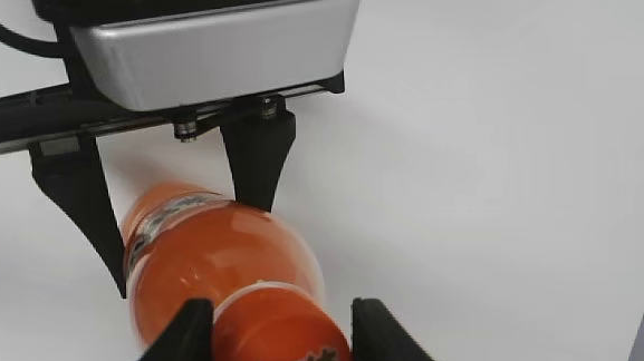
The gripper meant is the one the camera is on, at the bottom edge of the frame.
Q1. Find the left/right offset of the bottle near (x=195, y=244) relative to the tips of the gripper. In cm, please. Just the number. Use signs: + is right.
A1. -2.4

Q2. Please tell me the depth of the orange cap near (x=282, y=355) as seen from the camera. In cm, please. Just the number.
A2. 11.1

Q3. Determine if the end effector, advanced 7 cm along its pointing direction, would still be short of the bottle near (x=195, y=244).
A3. No

